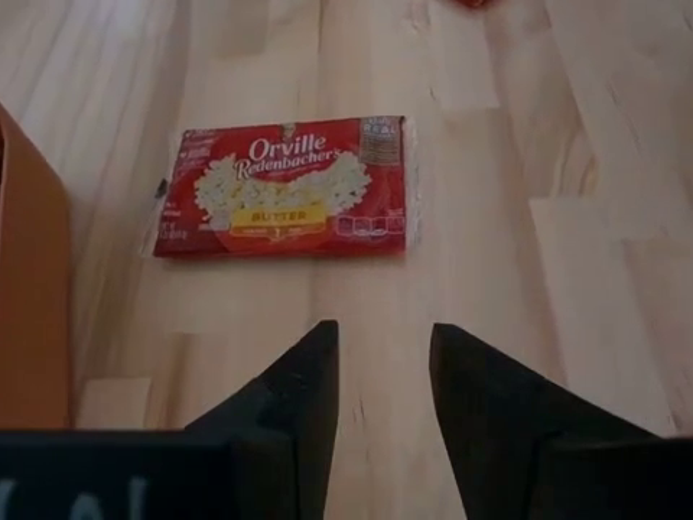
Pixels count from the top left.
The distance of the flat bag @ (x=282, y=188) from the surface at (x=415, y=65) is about 15.1cm.
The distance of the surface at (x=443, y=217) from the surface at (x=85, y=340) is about 23.0cm.
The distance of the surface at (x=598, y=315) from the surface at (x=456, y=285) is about 7.7cm.
